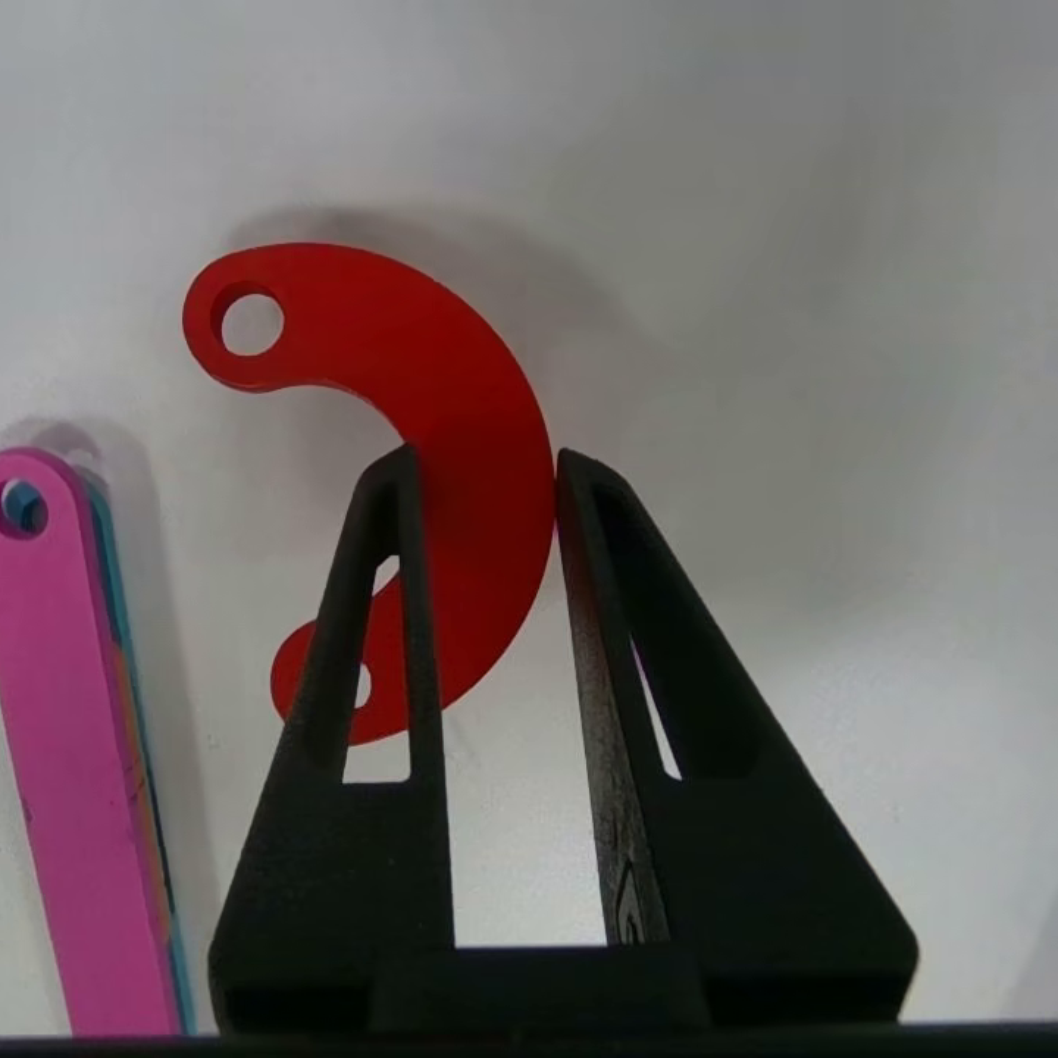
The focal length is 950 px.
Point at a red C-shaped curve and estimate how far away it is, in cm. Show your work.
Location: (384, 340)
Opposite edges: (275, 245), (530, 605)
Span in the image = √((530 - 275)² + (605 - 245)²) = 441 px
Actual span ≈ 6.2 cm
Depth = focal length × actual span / span in the image = 950 × 6.2 / 441 = 13.4 cm
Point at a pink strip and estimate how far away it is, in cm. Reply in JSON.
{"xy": [38, 570], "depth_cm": 15.0}
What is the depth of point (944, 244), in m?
0.132
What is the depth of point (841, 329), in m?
0.136
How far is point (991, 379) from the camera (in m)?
0.136
